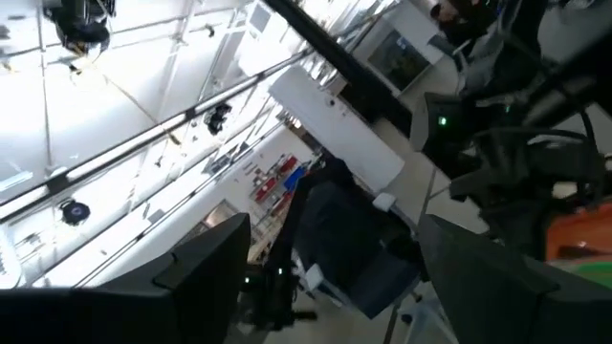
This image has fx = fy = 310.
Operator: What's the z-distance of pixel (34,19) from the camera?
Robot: Roughly 2.007m.
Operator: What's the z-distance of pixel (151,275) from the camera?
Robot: Roughly 0.063m.
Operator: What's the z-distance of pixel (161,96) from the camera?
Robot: Roughly 3.690m.
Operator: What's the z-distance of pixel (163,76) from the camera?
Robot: Roughly 3.457m.
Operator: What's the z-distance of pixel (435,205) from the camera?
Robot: Roughly 3.123m.
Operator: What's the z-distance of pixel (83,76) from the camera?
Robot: Roughly 2.568m.
